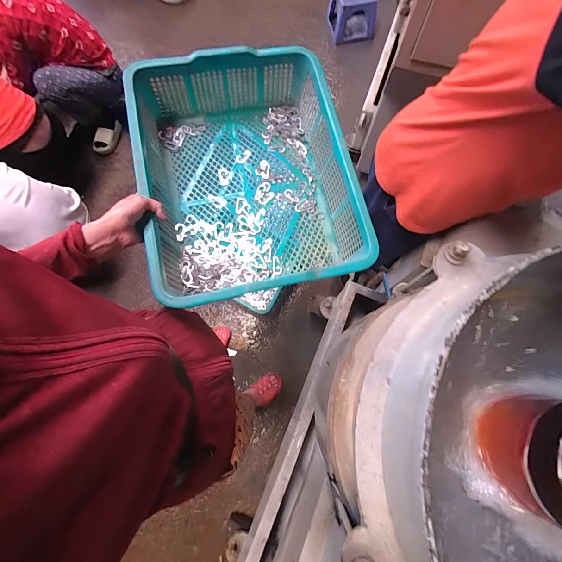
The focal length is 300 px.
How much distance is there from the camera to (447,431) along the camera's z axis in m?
0.439

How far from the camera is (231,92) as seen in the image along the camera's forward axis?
0.647 metres

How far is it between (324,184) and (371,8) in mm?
1906

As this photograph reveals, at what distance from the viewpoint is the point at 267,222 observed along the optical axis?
625mm

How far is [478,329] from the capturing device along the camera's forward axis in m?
0.457

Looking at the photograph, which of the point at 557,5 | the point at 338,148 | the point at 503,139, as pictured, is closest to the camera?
the point at 557,5

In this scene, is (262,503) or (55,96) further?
(55,96)

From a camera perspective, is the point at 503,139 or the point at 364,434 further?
the point at 503,139

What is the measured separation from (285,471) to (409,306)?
731 mm

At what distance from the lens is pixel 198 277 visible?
1.874ft

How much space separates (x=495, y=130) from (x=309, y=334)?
1.104m

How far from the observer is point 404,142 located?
586 mm

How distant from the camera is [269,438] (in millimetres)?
1262

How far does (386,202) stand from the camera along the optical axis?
0.704 meters

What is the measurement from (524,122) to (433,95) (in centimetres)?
19.0

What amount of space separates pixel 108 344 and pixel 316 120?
61.4 centimetres

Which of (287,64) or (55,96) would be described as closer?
(287,64)

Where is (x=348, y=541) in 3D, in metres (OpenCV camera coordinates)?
(0.080, 0.308, 0.350)

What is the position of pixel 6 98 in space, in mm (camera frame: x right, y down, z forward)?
(-1079, -719, 1166)

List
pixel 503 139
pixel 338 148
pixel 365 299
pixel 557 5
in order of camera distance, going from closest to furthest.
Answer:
pixel 557 5 → pixel 503 139 → pixel 338 148 → pixel 365 299

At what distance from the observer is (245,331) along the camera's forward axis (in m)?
1.392

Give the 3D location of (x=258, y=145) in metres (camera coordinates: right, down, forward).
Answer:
(-0.051, -0.306, 0.670)

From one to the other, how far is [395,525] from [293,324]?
3.601 feet
